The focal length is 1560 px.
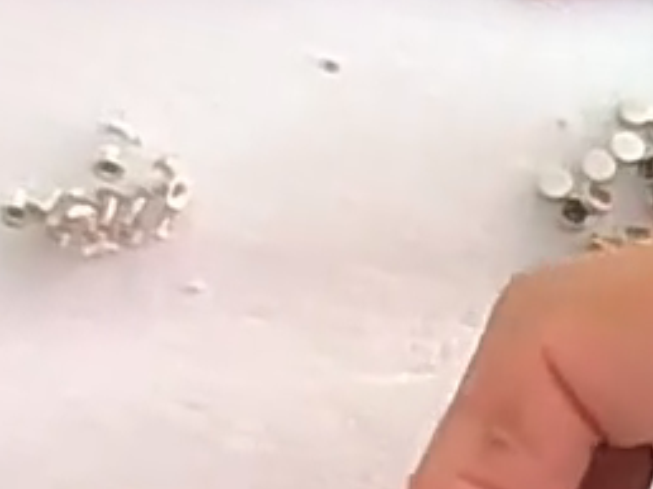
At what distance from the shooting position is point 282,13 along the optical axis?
32.4cm

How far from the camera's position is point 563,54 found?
1.033ft

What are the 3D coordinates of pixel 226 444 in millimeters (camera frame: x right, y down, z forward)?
(-18, 36, 286)

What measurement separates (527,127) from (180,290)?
0.246 feet

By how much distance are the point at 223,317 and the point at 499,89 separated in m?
0.07

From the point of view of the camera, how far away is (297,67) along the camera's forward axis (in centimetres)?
31.8

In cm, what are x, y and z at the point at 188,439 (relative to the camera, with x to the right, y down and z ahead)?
(-2.5, 3.5, 28.7)

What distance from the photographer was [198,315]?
11.69 inches

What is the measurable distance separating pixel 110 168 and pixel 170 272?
0.079ft

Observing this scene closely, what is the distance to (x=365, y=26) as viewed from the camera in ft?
1.05

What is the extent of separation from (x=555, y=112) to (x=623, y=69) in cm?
1.7

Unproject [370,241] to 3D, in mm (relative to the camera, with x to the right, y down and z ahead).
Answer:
(9, 0, 300)

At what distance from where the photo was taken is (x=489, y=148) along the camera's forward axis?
306 millimetres

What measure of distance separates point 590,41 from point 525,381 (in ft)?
0.49

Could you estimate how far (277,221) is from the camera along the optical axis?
0.30 meters

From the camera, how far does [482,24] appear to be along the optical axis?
1.048ft

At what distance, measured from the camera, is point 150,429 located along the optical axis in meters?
0.29
